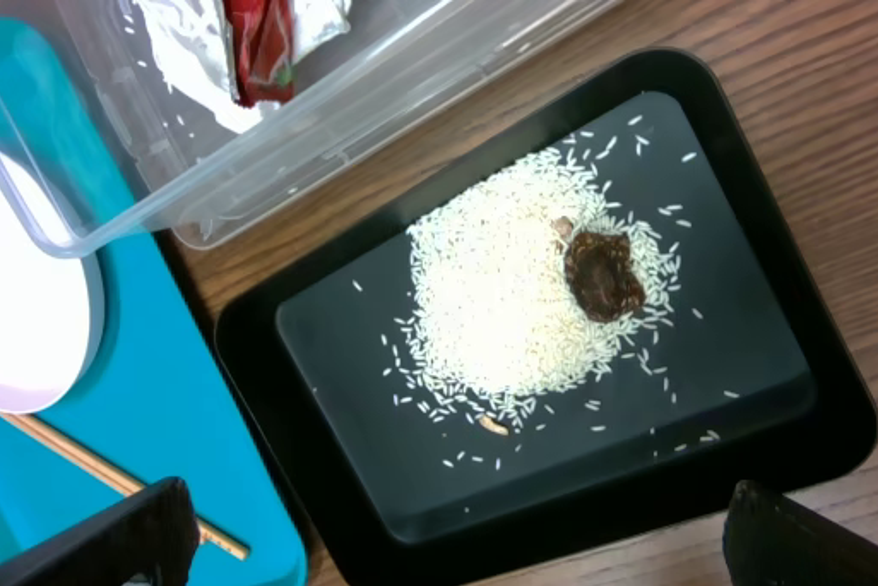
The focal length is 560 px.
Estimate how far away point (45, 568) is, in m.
0.063
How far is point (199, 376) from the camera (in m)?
0.359
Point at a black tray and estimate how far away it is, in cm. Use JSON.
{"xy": [430, 525], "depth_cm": 33.1}
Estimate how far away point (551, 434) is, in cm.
29.4
